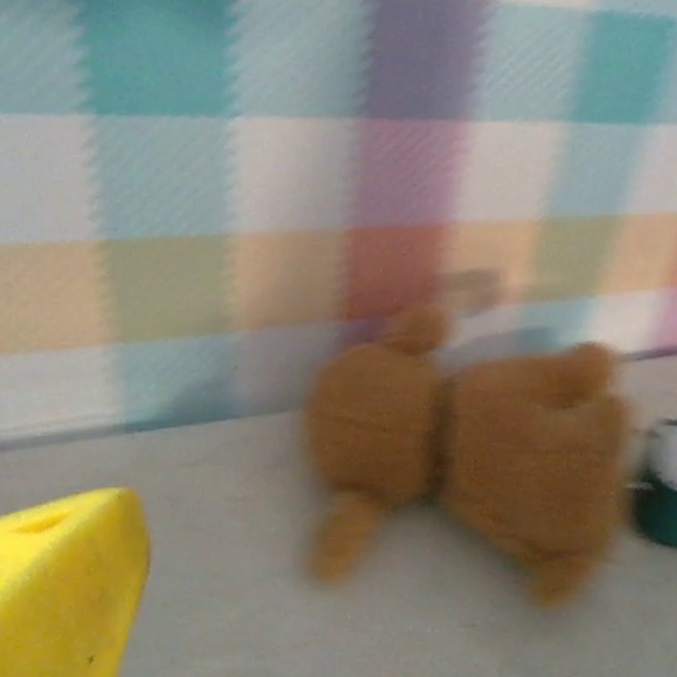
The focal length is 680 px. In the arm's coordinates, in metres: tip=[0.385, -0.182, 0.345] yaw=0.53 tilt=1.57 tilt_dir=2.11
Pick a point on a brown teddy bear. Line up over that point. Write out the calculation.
Brown teddy bear: pixel (374, 400)
Going straight down, the gripper lands: below the image
Gap right in the image ≈ 0.005 m
Gap up in the image ≈ 0.312 m
Image right, in the arm's axes = (cos(yaw), sin(yaw)) = (cos(0.53), sin(0.53)) = (0.863, 0.506)
Image up, in the arm's axes = (-sin(yaw), cos(yaw)) = (-0.506, 0.863)
Move = gap right × image right + gap up × image up = 0.005 × (0.863, 0.506) + 0.312 × (-0.506, 0.863) = (-0.154, 0.272) m
New position = tip + move = (0.385, -0.182) + (-0.154, 0.272) = (0.231, 0.090) m
Length of the move = √((-0.154)² + 0.272²) = 0.313 m
Lined up already (within 0.02 m)? 0.313 ≥ 0.02, so no
